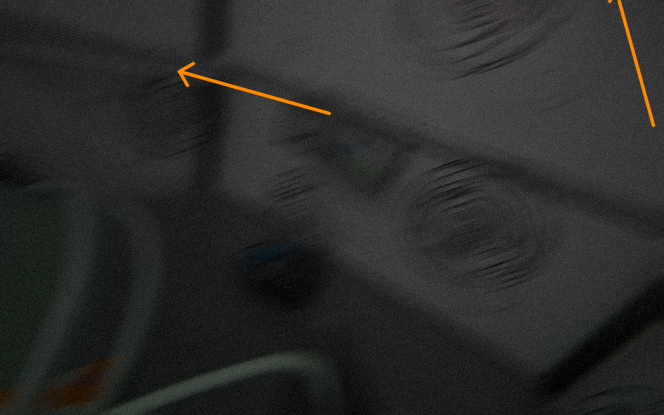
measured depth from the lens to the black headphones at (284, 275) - 49 cm.
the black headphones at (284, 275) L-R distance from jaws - 8 cm left.
